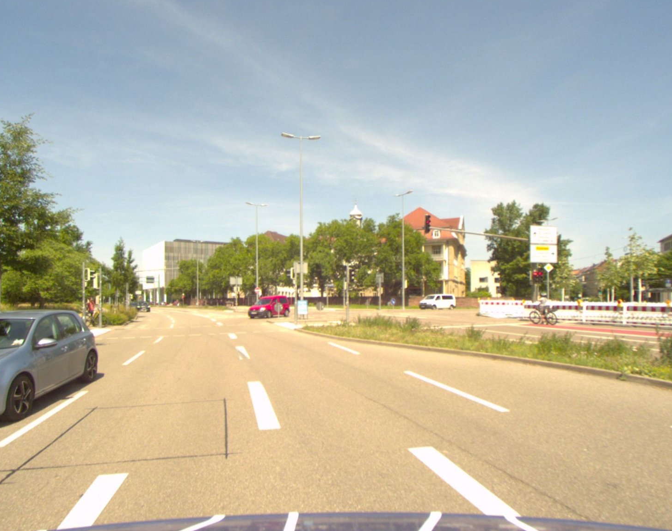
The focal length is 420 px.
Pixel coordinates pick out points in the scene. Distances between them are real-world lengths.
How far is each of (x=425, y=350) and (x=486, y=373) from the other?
2998 millimetres

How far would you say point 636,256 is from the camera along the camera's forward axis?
29014 millimetres

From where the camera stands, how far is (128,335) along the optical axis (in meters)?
19.5

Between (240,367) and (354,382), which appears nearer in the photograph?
(354,382)

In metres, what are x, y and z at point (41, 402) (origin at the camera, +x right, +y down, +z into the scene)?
(-4.44, 2.05, 5.73)

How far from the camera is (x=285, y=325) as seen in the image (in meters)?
24.0

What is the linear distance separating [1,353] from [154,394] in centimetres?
254

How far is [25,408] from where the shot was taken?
5276 mm

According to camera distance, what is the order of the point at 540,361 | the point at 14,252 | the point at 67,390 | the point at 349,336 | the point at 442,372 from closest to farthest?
the point at 67,390
the point at 442,372
the point at 540,361
the point at 14,252
the point at 349,336

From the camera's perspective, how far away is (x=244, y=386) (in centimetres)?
778

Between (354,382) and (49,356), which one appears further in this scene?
(354,382)

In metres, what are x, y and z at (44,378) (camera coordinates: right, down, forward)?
(-4.45, 1.71, 5.84)

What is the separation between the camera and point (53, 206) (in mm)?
11944

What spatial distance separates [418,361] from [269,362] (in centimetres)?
378

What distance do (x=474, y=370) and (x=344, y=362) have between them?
9.88ft

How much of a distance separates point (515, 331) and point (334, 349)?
975cm

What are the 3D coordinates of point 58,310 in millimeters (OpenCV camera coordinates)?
(-31595, 5051, 44278)

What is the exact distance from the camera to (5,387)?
4861mm

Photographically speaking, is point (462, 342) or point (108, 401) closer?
point (108, 401)

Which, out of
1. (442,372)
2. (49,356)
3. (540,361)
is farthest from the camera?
(540,361)

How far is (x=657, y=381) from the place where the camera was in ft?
23.8

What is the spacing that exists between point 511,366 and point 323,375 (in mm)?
4113

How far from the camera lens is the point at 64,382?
6.49m
